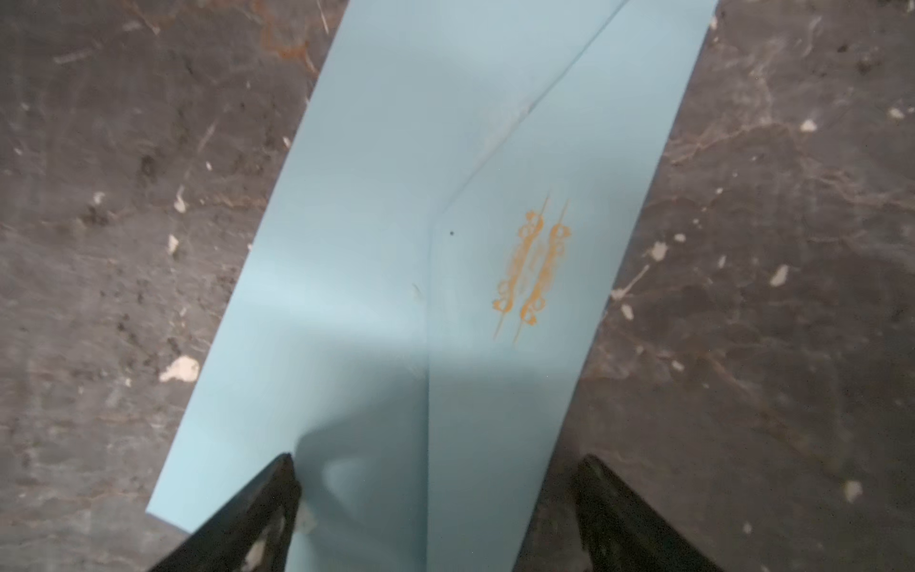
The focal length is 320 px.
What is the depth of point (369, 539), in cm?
9.7
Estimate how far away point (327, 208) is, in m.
0.103
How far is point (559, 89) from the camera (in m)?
0.102
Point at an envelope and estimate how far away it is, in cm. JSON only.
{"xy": [377, 248], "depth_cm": 10.1}
